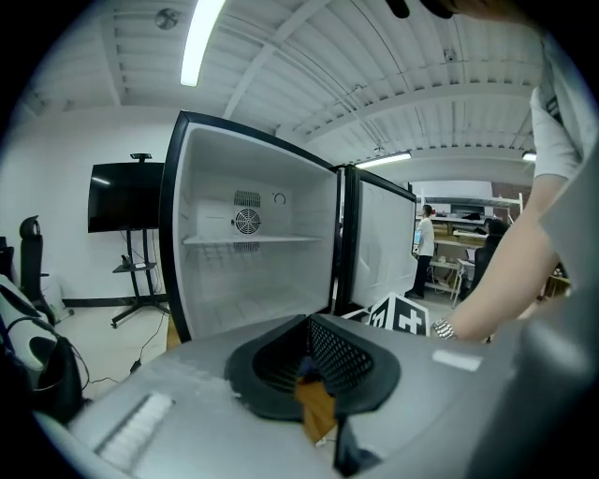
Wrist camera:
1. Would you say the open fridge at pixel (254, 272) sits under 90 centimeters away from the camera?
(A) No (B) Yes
B
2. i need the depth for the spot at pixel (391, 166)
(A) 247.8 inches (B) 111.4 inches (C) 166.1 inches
B
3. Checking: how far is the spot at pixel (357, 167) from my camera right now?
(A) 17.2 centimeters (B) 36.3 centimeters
B
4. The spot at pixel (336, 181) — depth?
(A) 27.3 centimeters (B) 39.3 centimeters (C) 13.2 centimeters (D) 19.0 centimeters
B
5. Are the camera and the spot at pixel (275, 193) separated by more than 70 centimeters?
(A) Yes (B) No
B
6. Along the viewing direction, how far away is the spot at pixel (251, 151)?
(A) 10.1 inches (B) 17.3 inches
A
